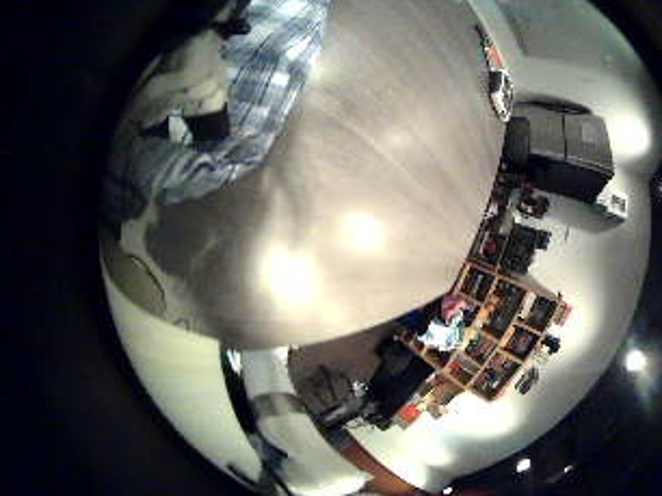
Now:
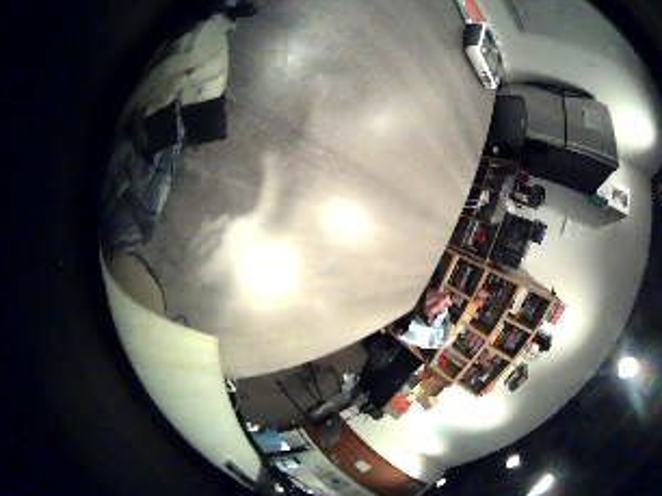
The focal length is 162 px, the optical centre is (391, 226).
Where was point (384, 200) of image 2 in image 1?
[450, 195]
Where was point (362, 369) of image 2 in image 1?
[372, 379]
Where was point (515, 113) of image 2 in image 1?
[520, 132]
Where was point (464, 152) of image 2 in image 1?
[487, 168]
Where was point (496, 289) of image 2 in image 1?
[506, 294]
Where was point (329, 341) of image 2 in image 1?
[405, 300]
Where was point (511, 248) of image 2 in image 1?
[519, 255]
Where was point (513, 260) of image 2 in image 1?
[522, 267]
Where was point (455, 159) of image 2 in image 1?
[482, 173]
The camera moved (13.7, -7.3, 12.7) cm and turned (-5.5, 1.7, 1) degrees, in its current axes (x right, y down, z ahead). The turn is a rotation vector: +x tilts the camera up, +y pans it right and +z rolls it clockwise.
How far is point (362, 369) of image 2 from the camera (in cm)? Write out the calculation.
In image 1: (372, 379)
Lens distortion: too large to triangulate
Depth by eye ≈ 208.1 cm
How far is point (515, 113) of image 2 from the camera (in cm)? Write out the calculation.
In image 1: (520, 132)
Lens distortion: too large to triangulate
Depth by eye ≈ 85.7 cm
